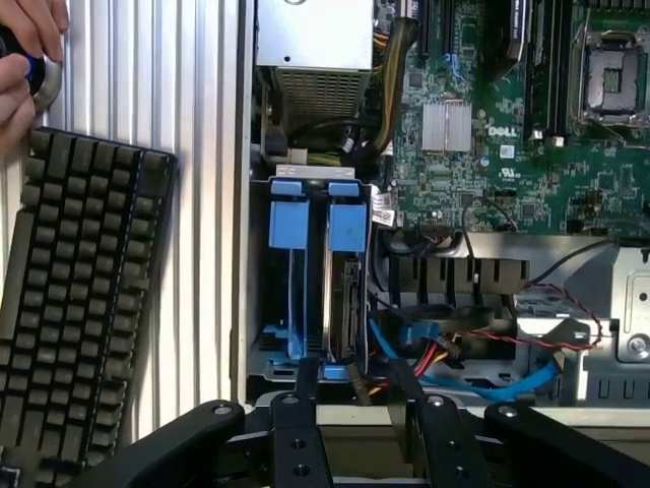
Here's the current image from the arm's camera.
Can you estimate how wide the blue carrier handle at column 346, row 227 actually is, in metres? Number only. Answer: 0.021
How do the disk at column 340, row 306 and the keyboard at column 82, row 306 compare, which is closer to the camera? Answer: disk
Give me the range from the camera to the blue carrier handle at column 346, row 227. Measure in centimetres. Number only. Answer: 22.8
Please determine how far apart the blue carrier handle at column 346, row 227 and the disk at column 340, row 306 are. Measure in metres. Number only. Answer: 0.047
